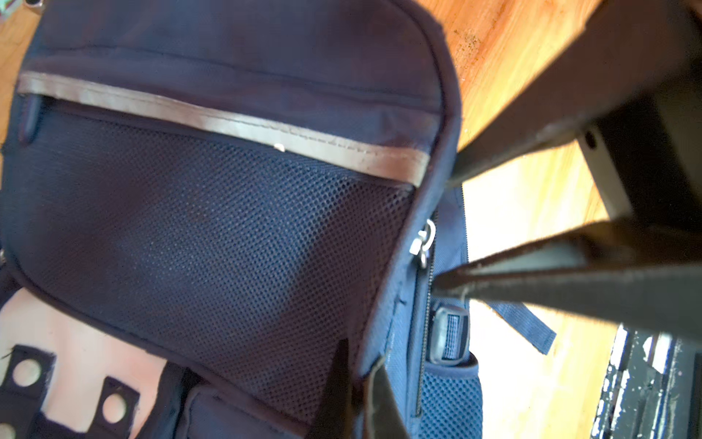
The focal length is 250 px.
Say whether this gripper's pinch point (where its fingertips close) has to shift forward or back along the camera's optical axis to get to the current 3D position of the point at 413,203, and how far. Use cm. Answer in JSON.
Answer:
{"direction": "back", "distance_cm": 2.1}

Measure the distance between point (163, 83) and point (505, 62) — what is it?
359 mm

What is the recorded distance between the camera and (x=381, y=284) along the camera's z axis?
0.072 m

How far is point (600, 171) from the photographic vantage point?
0.098 meters

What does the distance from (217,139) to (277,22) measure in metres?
0.047

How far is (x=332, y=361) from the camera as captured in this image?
0.271 feet

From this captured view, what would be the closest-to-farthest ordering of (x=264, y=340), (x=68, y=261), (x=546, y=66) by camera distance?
(x=546, y=66)
(x=264, y=340)
(x=68, y=261)

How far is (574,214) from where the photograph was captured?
28.3 centimetres

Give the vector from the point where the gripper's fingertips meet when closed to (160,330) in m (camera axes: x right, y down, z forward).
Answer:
(-0.084, -0.003, 0.013)

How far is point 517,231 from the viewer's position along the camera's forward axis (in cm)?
27.2

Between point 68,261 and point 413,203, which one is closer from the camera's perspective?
point 413,203

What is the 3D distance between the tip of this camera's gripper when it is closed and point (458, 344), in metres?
0.105

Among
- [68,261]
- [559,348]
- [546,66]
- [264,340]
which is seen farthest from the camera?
[559,348]

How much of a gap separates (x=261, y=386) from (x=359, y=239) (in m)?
0.068

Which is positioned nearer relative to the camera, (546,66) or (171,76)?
(546,66)

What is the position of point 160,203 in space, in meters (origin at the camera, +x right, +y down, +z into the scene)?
(-0.083, -0.003, 0.104)

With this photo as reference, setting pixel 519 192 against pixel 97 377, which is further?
pixel 519 192

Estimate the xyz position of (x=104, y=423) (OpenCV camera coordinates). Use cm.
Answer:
(-12.7, 10.0, 12.4)

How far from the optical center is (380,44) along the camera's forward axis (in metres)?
0.078

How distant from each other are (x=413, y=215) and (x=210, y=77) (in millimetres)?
94

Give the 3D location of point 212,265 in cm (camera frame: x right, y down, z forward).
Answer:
(-5.8, 2.0, 9.9)

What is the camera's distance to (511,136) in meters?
0.070

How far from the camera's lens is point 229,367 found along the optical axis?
9.9cm

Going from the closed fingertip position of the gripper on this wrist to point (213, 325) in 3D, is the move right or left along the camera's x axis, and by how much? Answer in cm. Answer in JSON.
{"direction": "left", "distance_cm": 5.7}

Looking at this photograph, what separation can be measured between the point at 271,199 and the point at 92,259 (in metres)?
0.095

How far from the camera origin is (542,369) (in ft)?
0.826
